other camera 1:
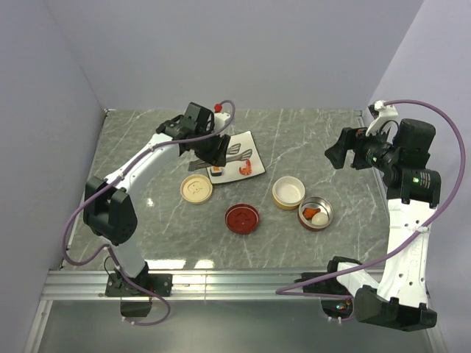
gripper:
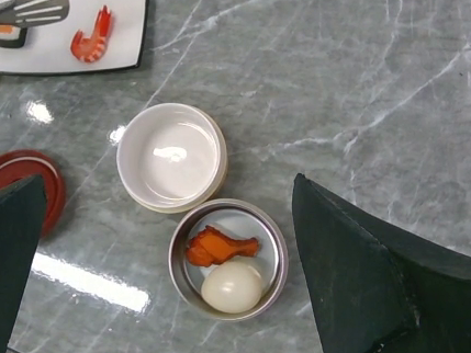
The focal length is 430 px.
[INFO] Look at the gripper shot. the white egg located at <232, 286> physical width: 58 mm.
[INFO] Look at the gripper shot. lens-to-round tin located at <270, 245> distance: 445 mm.
